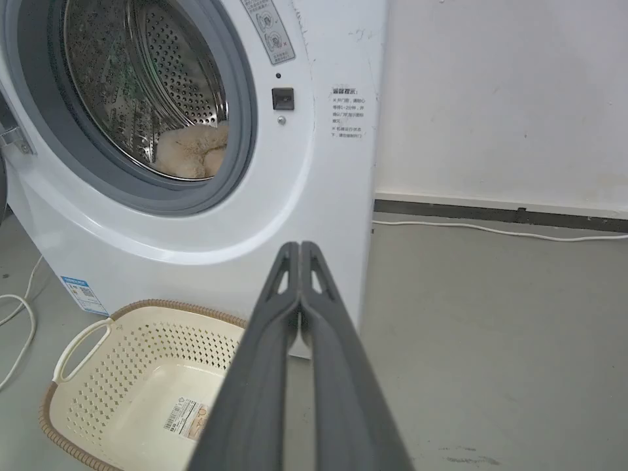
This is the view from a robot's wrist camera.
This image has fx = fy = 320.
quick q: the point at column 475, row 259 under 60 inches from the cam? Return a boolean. true
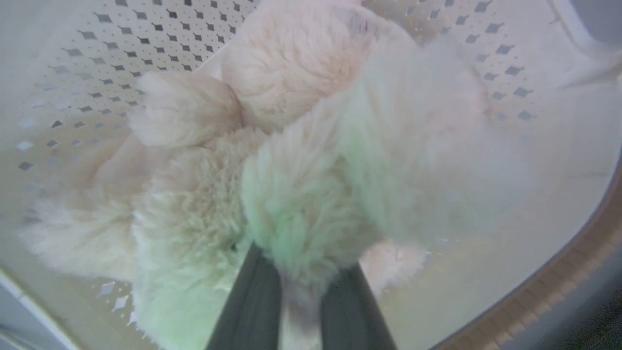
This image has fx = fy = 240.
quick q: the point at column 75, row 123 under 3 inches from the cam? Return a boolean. false
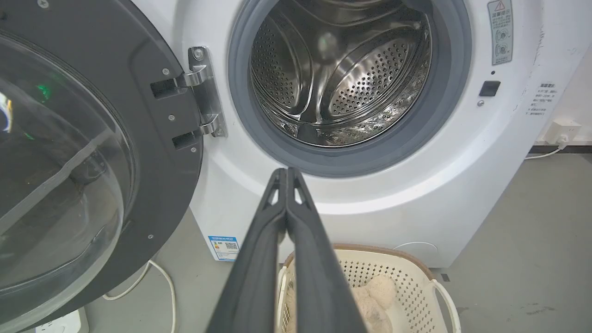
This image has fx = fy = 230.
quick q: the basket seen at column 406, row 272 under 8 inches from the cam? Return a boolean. false
